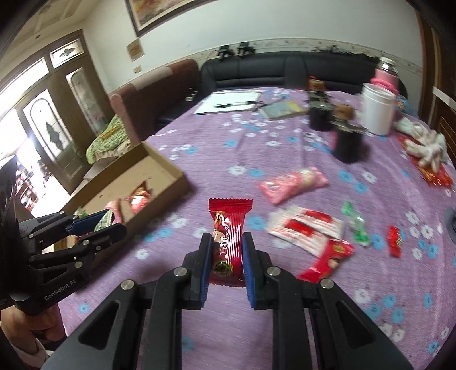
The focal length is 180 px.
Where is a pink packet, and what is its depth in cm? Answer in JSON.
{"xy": [294, 182], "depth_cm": 22.7}
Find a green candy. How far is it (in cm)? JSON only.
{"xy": [355, 222], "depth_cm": 16.9}
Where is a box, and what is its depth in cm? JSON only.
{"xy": [168, 167], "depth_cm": 31.2}
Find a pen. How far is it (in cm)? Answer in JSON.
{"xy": [228, 104], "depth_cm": 50.8}
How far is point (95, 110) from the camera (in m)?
2.22
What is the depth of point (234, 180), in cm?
28.0
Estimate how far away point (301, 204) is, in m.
0.22
